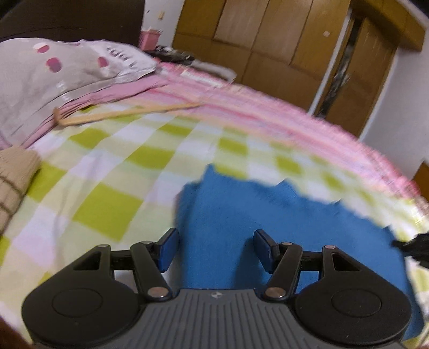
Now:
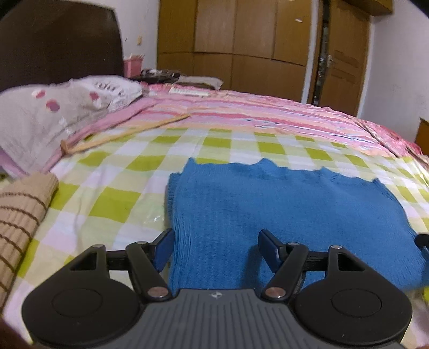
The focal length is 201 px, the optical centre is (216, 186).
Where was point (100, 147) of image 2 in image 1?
[98, 124]
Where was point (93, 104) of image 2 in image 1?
[100, 71]
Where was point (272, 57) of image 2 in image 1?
[290, 63]
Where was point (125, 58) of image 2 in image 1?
[143, 29]
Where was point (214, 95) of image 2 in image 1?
[227, 88]
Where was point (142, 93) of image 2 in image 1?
[155, 70]
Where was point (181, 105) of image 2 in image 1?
[193, 92]
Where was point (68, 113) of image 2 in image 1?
[70, 76]
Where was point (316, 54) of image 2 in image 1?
[333, 71]
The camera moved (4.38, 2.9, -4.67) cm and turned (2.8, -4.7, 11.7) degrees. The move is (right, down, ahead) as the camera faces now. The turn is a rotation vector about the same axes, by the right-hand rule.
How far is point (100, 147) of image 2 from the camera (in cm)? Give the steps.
Same point in image 1: (98, 124)
Lens distortion: too large to triangulate
Estimated depth: about 36.7 cm
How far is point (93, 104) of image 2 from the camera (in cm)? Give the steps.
Same point in image 1: (100, 71)
Lens distortion: too large to triangulate
Estimated depth: about 44.1 cm
